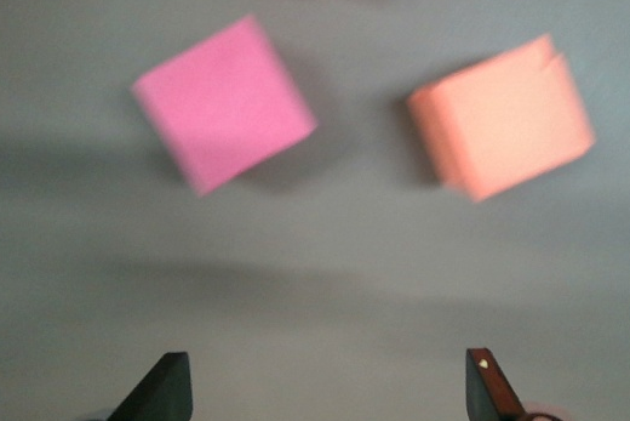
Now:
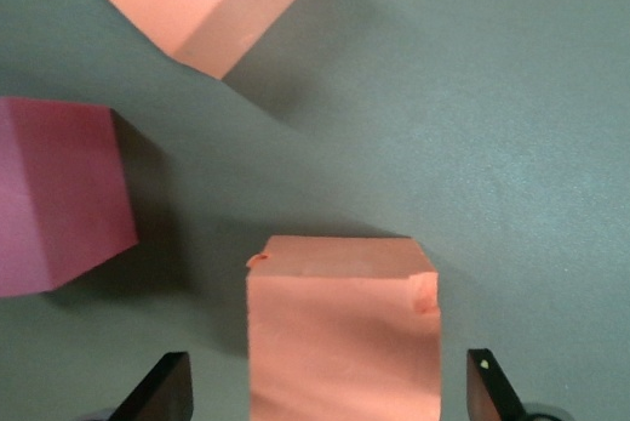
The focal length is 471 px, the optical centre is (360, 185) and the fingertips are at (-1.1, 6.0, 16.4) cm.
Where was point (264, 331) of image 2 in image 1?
[463, 109]
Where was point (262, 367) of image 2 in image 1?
[469, 130]
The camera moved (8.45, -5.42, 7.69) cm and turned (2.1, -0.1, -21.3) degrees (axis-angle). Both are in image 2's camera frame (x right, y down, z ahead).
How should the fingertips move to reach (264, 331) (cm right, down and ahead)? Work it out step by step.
Match in image 1: (463, 109)
Lens distortion: small
Corrected for the turn = (463, 109) rotated by (-2.1, 0.1, 21.3) degrees = (481, 169)
Disparity in x = 481 − 264 = 217 px
Pixels from centre = 481 − 360 = 121 px
Depth = (focal length × move right − pixels from centre × move ahead) / disparity = (471 × 8.45 − 121 × 7.69) / 217 = (3979.95 − 930.49) / 217 = 3049.46 / 217 = 14.1 cm
Right of the camera = (x − centre x) × depth / focal length = (264 − 360) × 14.1 / 471 = -2.9 cm
Down from the camera = (y − centre y) × depth / focal length = (331 − 185) × 14.1 / 471 = 4.4 cm
From the fingertips = (right, down, depth) − fingertips = (-2.9, 4.4, 14.1) − (-1.1, 6.0, 16.4) = (-1.8, -1.6, -2.3) cm
Would the fingertips close on that exact spot? no
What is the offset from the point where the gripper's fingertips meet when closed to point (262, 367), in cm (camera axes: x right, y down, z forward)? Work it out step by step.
Match in image 1: (469, 130)
Lens distortion: small
Corrected for the turn = (469, 130) rotated by (-2.1, 0.1, 21.3) degrees = (479, 190)
Disparity in x = 479 − 262 = 217 px
Pixels from centre = 479 − 360 = 119 px
Depth = (focal length × move right − pixels from centre × move ahead) / disparity = (471 × 8.45 − 119 × 7.69) / 217 = (3979.95 − 915.11) / 217 = 3064.84 / 217 = 14.1 cm
Right of the camera = (x − centre x) × depth / focal length = (262 − 360) × 14.1 / 471 = -2.9 cm
Down from the camera = (y − centre y) × depth / focal length = (367 − 185) × 14.1 / 471 = 5.4 cm
From the fingertips = (right, down, depth) − fingertips = (-2.9, 5.4, 14.1) − (-1.1, 6.0, 16.4) = (-1.8, -0.6, -2.3) cm
Would the fingertips close on that exact spot? yes
